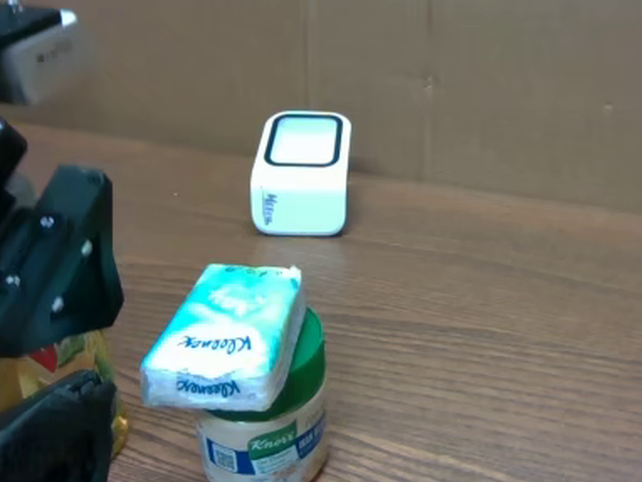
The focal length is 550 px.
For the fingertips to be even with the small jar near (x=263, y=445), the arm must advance 0.11 m.
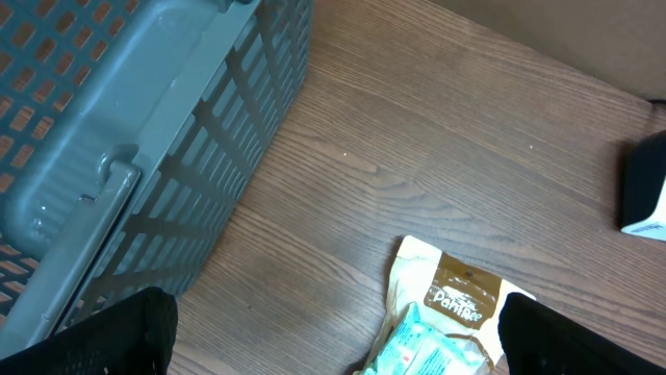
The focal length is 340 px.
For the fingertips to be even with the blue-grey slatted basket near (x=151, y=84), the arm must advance 0.36 m.
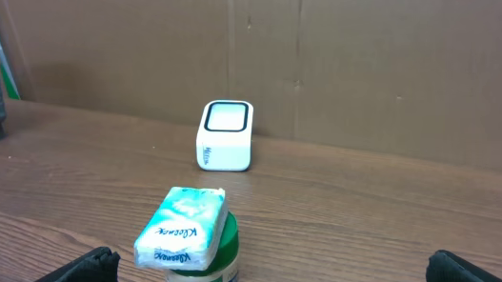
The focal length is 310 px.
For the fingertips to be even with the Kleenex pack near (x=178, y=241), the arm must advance 0.09 m.
